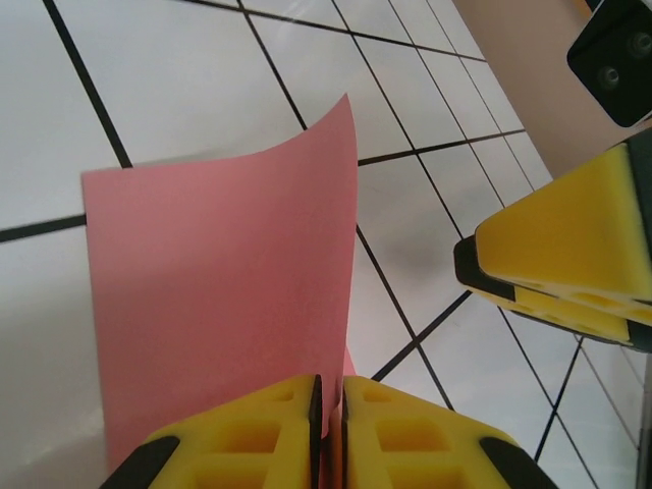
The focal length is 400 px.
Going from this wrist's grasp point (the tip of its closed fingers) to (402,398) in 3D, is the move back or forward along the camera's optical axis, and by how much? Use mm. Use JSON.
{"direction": "back", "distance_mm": 17}

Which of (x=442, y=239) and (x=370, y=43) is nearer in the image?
(x=442, y=239)

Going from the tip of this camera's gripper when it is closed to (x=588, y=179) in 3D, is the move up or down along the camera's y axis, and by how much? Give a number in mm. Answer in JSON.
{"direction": "up", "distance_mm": 49}

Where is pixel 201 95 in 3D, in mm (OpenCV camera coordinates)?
(-54, -66, 176)

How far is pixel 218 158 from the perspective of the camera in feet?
0.553

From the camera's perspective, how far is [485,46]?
569 mm

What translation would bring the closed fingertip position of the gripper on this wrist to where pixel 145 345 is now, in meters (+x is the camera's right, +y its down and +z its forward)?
(-0.056, -0.004, 0.028)

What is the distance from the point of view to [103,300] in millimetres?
120

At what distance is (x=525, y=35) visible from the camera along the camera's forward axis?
0.540 metres

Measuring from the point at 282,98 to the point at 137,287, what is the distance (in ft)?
0.425

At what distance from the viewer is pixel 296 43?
0.241 meters

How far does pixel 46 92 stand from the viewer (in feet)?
0.435

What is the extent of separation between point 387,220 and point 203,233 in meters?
0.115

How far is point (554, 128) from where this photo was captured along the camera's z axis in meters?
0.542

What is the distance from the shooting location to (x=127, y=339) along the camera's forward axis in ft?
0.393

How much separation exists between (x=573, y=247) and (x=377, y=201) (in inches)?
5.63

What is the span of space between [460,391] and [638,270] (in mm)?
148

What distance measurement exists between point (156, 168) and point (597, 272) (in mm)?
140

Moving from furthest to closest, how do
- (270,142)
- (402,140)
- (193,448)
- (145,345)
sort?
(402,140) → (270,142) → (145,345) → (193,448)

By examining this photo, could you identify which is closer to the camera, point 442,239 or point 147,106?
point 147,106

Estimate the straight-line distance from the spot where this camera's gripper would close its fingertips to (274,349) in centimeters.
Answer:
5.8

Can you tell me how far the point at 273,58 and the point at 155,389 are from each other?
0.585ft

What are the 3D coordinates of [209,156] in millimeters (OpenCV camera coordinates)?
(-47, -37, 166)

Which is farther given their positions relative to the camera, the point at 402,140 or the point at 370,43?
the point at 370,43

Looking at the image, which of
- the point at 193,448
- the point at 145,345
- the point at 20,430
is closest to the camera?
the point at 193,448

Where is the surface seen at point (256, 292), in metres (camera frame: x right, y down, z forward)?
(-0.026, 0.017, 0.153)

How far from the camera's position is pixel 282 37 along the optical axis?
9.20 inches
